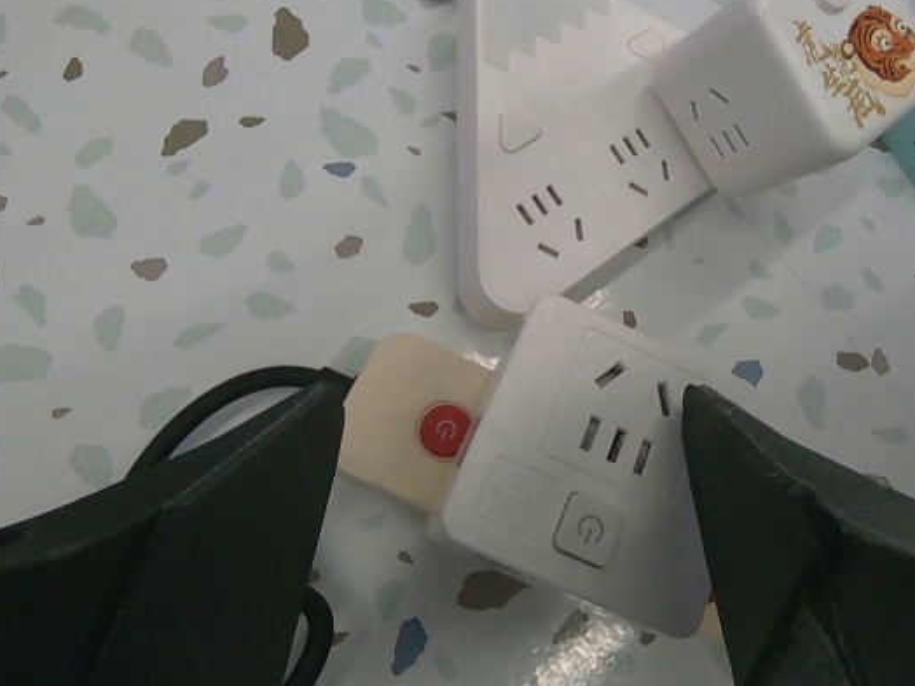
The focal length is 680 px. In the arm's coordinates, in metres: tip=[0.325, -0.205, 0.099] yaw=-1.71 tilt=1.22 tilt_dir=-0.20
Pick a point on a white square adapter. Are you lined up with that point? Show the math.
White square adapter: pixel (568, 494)
Where the gripper would land, going straight down: (509, 399)
Offset right in the image ≈ 0.013 m
Offset up in the image ≈ -0.020 m
Image right, in the arm's axes = (cos(yaw), sin(yaw)) = (cos(-1.71), sin(-1.71)) = (-0.139, -0.990)
Image up, in the arm's axes = (-sin(yaw), cos(yaw)) = (0.990, -0.139)
Move = offset right × image right + offset up × image up = 0.013 × (-0.139, -0.990) + (-0.020) × (0.990, -0.139) = (-0.022, -0.010) m
New position = tip + move = (0.325, -0.205) + (-0.022, -0.010) = (0.303, -0.215) m
Distance to move = √((-0.022)² + (-0.010)²) = 0.024 m
Lined up (within 0.02 m)? 0.024 ≥ 0.02, so no
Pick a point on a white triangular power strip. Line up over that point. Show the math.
White triangular power strip: pixel (577, 163)
Where the gripper would land, going straight down: (509, 399)
Offset right in the image ≈ 0.027 m
Offset up in the image ≈ 0.093 m
Image right, in the arm's axes = (cos(yaw), sin(yaw)) = (cos(-1.71), sin(-1.71)) = (-0.139, -0.990)
Image up, in the arm's axes = (-sin(yaw), cos(yaw)) = (0.990, -0.139)
Move = offset right × image right + offset up × image up = 0.027 × (-0.139, -0.990) + 0.093 × (0.990, -0.139) = (0.088, -0.040) m
New position = tip + move = (0.325, -0.205) + (0.088, -0.040) = (0.413, -0.245) m
Distance to move = √(0.088² + (-0.040)²) = 0.097 m
Already lined up (within 0.02 m)? 0.097 ≥ 0.02, so no
